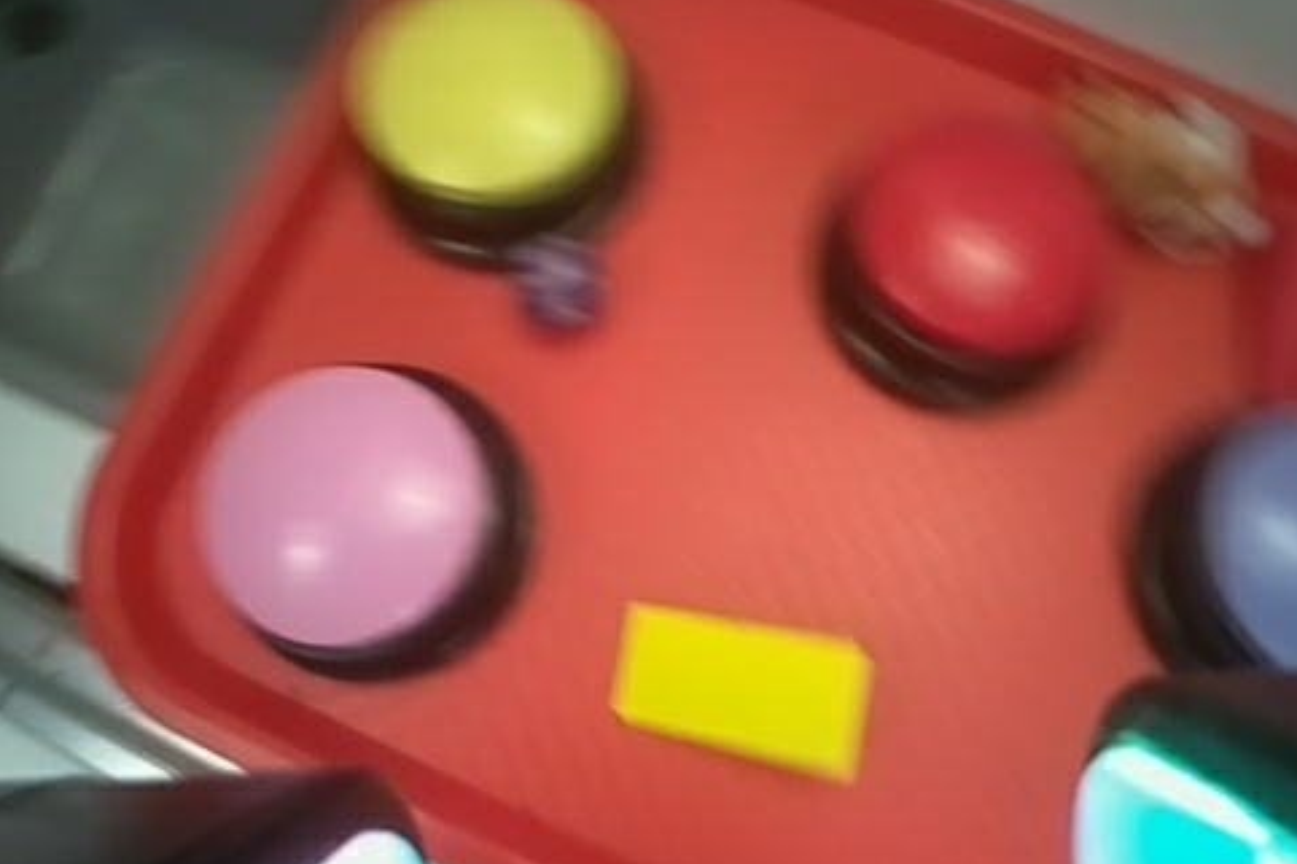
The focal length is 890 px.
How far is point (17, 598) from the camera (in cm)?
24.0
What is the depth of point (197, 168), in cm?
27.3
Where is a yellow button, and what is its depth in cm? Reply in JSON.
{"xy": [491, 84], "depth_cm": 23.4}
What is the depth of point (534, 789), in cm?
23.2
